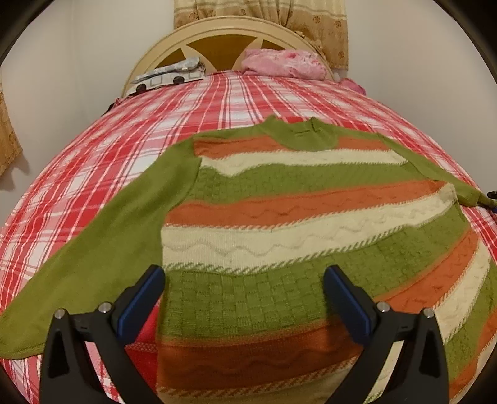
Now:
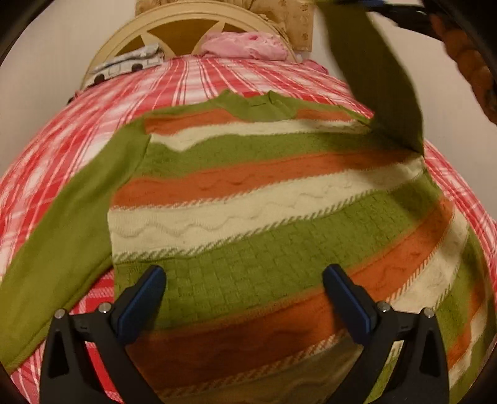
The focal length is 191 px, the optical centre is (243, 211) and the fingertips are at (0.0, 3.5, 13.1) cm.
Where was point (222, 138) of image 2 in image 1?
[269, 167]
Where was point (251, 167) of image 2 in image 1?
[296, 199]
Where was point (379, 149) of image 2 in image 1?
[413, 182]
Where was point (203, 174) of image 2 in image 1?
[252, 202]
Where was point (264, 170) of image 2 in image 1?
[308, 202]
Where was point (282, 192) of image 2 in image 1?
[323, 224]
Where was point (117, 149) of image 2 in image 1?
[167, 168]
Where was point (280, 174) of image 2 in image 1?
[322, 207]
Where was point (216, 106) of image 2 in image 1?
[263, 132]
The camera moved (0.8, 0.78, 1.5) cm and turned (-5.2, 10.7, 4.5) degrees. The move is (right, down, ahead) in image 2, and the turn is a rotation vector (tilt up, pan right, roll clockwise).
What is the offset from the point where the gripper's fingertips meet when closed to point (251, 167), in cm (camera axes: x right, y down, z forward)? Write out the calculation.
In image 1: (296, 199)
Lens distortion: too large to triangulate
Depth by eye ~ 16.3 cm
Right of the camera = (x - centre x) * depth / focal length = (251 - 243) * 16.3 / 191 = 0.7 cm
Down from the camera = (y - centre y) * depth / focal length = (167 - 211) * 16.3 / 191 = -3.8 cm
From the fingertips = (right, down, depth) - fingertips = (0.7, -3.8, 16.3) - (0.0, 3.5, 13.1) = (0.7, -7.3, 3.2) cm
Between the fingers? no
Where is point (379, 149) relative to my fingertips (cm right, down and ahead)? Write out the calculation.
In image 1: (413, 182)
Lens distortion: too large to triangulate
Depth by eye ~ 21.1 cm
Right of the camera ~ 19.5 cm
Down from the camera ~ -8.9 cm
From the fingertips = (right, down, depth) - fingertips = (19.5, -8.9, 21.1) - (0.0, 3.5, 13.1) = (19.5, -12.4, 8.0) cm
Between the fingers? no
